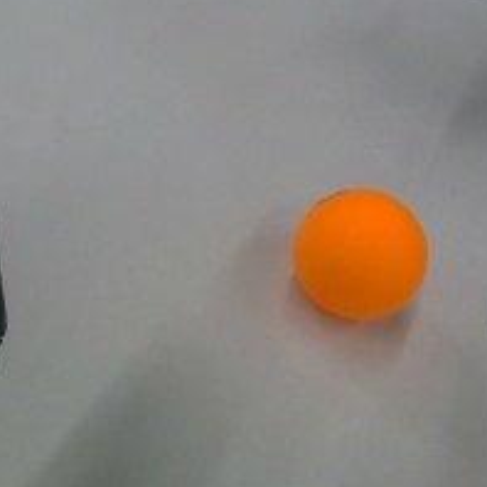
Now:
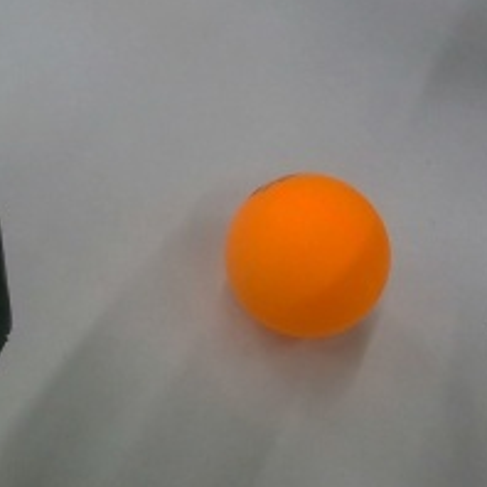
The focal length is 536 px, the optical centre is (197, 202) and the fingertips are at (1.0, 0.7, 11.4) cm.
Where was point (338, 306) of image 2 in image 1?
[387, 290]
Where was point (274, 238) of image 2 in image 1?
[337, 235]
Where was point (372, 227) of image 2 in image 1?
[414, 231]
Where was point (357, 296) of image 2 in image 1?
[403, 283]
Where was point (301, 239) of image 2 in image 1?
[359, 236]
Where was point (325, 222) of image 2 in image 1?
[377, 224]
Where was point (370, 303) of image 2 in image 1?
[411, 292]
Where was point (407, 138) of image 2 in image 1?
[433, 173]
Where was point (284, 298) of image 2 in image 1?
[344, 283]
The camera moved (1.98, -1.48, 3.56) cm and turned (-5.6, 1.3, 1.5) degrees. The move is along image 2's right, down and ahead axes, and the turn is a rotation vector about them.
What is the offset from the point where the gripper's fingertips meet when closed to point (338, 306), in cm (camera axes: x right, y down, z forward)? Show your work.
In image 1: (387, 290)
Lens distortion: small
With the camera's turn undone = (387, 290) rotated by (5.6, -1.3, -1.5) degrees = (373, 232)
Disparity in y = 232 - 306 = -74 px
Pixels from centre = 232 - 202 = 30 px
Depth = (focal length * move down - pixels from centre * move ahead) / disparity = (536 * (-1.48) - 30 * 3.56) / (-74) = (-793.28 - 106.8) / (-74) = -900.08 / (-74) = 12.2 cm
Right of the camera = (x - centre x) * depth / focal length = (338 - 197) * 12.2 / 536 = 3.2 cm
Down from the camera = (y - centre y) * depth / focal length = (306 - 202) * 12.2 / 536 = 2.4 cm
From the fingertips = (right, down, depth) - fingertips = (3.2, 2.4, 12.2) - (1.0, 0.7, 11.4) = (2.2, 1.7, 0.8) cm
Is that point where the fingertips would close? no
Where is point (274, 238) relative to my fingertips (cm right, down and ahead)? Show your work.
In image 1: (337, 235)
Lens distortion: small
With the camera's turn undone = (337, 235) rotated by (5.6, -1.3, -1.5) degrees = (324, 179)
Disparity in y = 179 - 238 = -59 px
Pixels from centre = 179 - 202 = -23 px
Depth = (focal length * move down - pixels from centre * move ahead) / disparity = (536 * (-1.48) - (-23) * 3.56) / (-59) = (-793.28 - (-81.88)) / (-59) = -711.4 / (-59) = 12.1 cm
Right of the camera = (x - centre x) * depth / focal length = (274 - 197) * 12.1 / 536 = 1.7 cm
Down from the camera = (y - centre y) * depth / focal length = (238 - 202) * 12.1 / 536 = 0.8 cm
From the fingertips = (right, down, depth) - fingertips = (1.7, 0.8, 12.1) - (1.0, 0.7, 11.4) = (0.7, 0.1, 0.7) cm
Is that point where the fingertips would close? maybe
